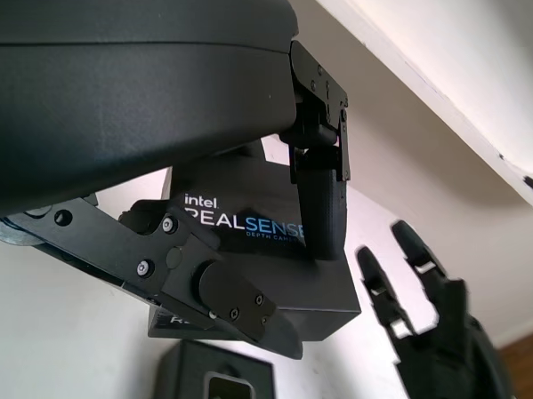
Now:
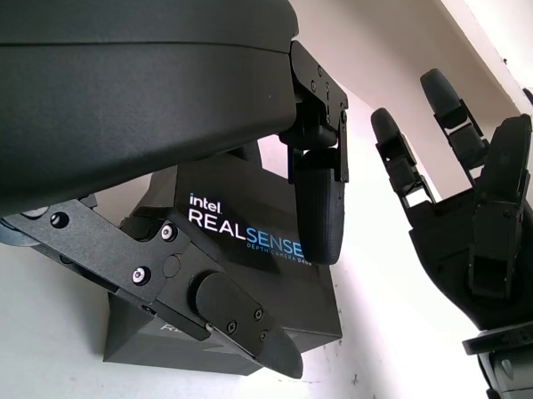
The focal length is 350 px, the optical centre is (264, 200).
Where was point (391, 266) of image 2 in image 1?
[383, 361]
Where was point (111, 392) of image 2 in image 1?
out of view
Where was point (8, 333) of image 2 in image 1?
out of view
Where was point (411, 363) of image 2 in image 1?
out of view
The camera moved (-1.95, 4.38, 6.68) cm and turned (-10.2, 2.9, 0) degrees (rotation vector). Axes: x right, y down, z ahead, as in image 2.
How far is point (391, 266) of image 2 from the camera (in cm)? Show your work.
Same point in image 1: (383, 361)
Lens distortion: small
Without the rotation = (383, 361) rotated by (10.2, -2.9, 0) degrees = (357, 289)
Disparity in x = 357 − 391 = -34 px
Pixels from centre = 357 − 264 = 93 px
Depth = (focal length × move right − pixels from centre × move ahead) ÷ disparity = (350 × (-1.95) − 93 × 6.68) ÷ (-34) = (-682.5 − 621.24) ÷ (-34) = -1303.74 ÷ (-34) = 38.3 cm
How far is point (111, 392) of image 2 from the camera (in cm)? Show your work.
Same point in image 1: out of view, so can't triangulate
Estimated depth ≈ 16.1 cm
